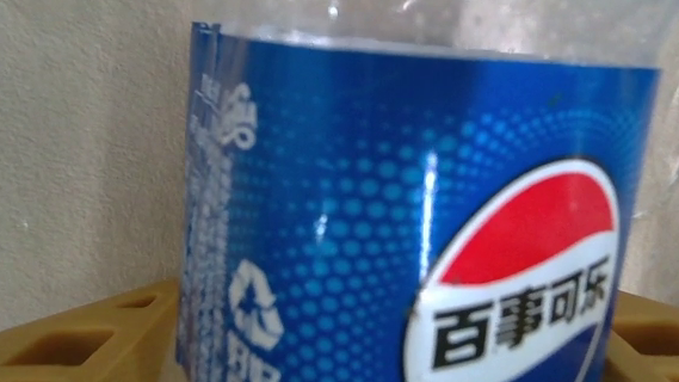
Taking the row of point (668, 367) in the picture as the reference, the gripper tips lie above it.
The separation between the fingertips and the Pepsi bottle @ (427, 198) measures 2.2 in.
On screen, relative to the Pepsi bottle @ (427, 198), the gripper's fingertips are lower.
